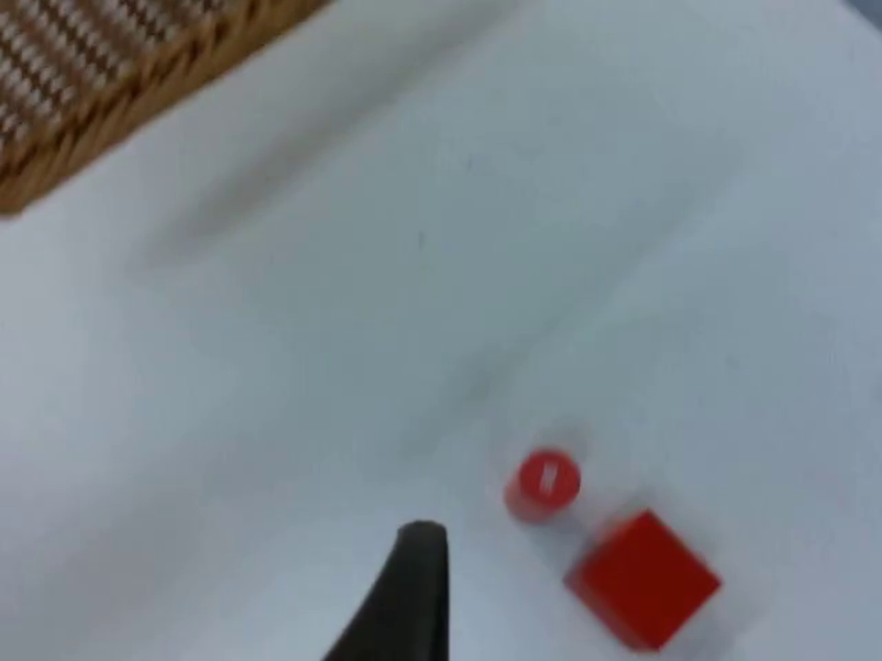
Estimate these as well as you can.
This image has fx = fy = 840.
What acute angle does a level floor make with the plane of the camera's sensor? roughly 20 degrees
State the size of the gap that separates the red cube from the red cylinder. roughly 2 cm
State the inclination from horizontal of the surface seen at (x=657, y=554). roughly 1 degree
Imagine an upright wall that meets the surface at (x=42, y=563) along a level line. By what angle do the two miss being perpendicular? roughly 0 degrees
